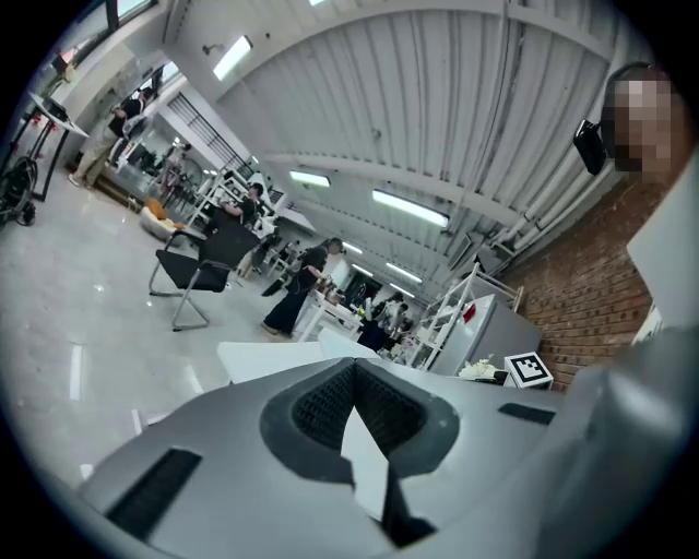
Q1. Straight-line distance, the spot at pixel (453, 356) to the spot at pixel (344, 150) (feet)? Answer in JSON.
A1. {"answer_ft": 10.2}

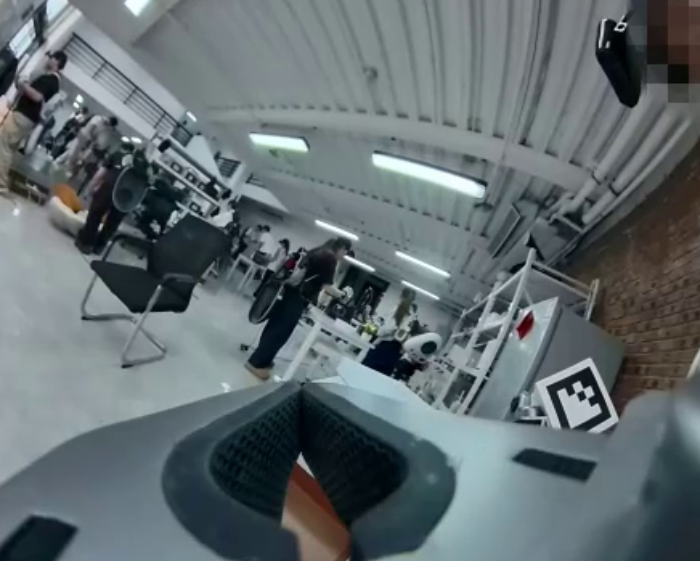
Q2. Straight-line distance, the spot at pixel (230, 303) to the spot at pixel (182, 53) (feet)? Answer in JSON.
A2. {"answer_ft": 13.0}

